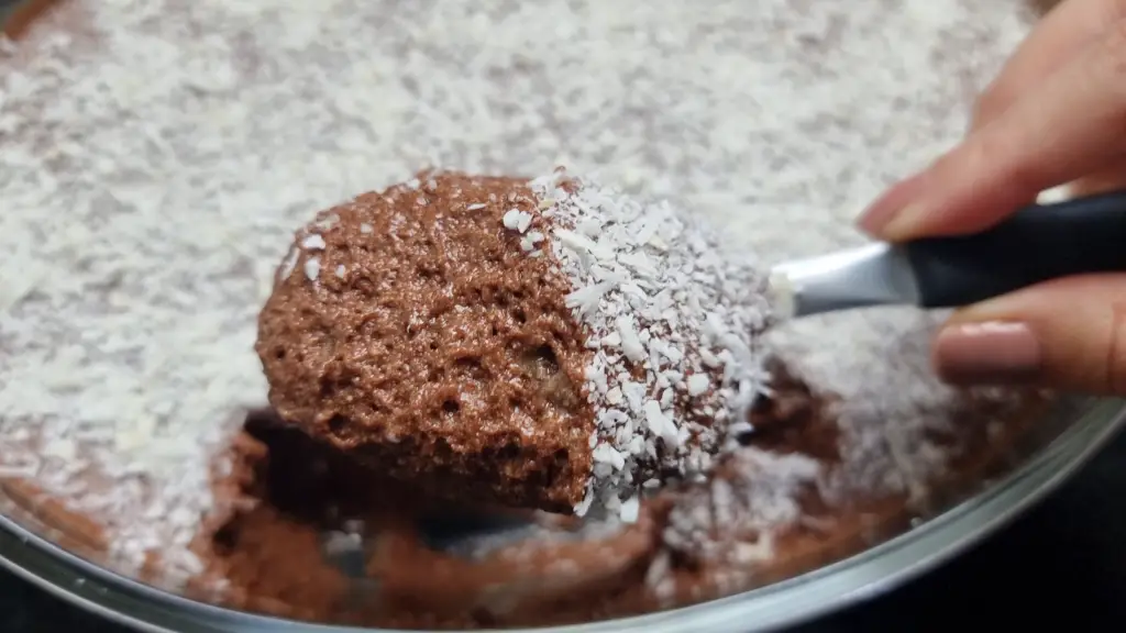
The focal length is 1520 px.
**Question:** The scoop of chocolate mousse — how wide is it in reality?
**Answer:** 0.046 m.

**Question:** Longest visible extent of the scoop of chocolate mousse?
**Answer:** 0.073 m.

